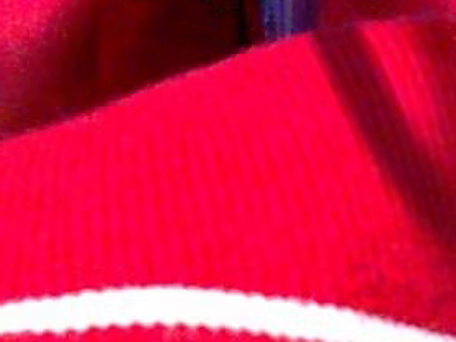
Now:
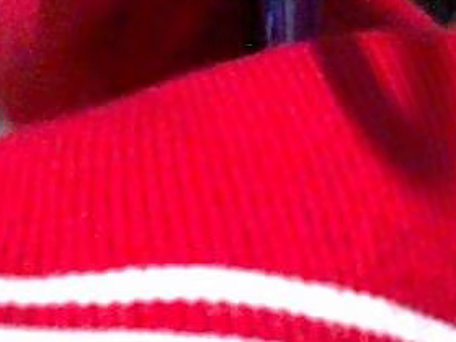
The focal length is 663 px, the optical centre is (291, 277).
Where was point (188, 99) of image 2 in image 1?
moved
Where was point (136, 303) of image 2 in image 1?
moved
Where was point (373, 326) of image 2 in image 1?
moved
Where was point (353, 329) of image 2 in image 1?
moved
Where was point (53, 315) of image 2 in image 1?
moved
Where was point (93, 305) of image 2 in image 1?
moved
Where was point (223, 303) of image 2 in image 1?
moved
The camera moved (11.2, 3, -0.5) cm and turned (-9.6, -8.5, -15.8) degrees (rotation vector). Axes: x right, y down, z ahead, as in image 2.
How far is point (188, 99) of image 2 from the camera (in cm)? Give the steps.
In image 1: it moved, so can't triangulate
Estimated depth ≈ 6.3 cm
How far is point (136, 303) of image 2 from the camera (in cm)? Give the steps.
In image 1: it moved, so can't triangulate
Estimated depth ≈ 5.3 cm
